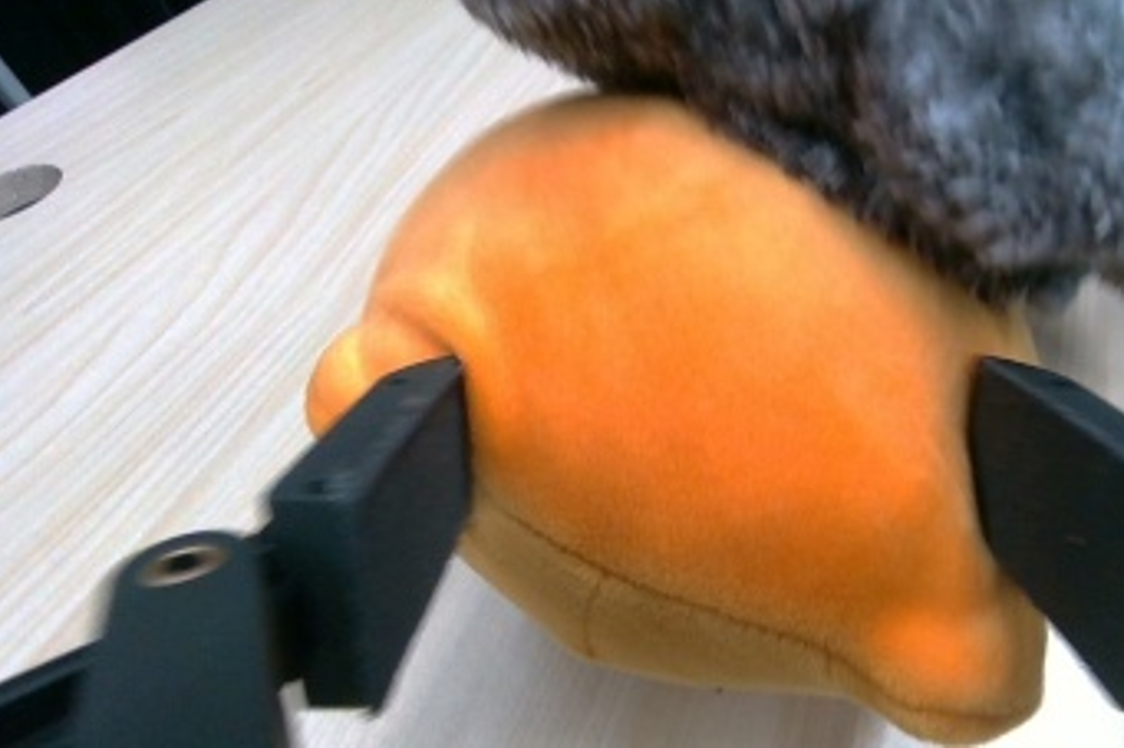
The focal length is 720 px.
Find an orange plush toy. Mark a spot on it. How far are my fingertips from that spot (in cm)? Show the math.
Where the fingertips would meet: pixel (713, 400), depth ≈ 11.4 cm
Orange plush toy: pixel (716, 354), depth ≈ 8.4 cm
Forward = object depth − fingertip depth = 8.4 − 11.4 = -3.0 cm
Right of the fingertips ≈ -0.2 cm
Down from the fingertips ≈ -0.7 cm
Distance = √(forward² + right² + down²) = √((-3.0)² + (-0.2)² + (-0.7)²) = 3.1 cm
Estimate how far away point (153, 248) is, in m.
0.30
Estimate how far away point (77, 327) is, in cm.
27.4
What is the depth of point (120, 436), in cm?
23.4
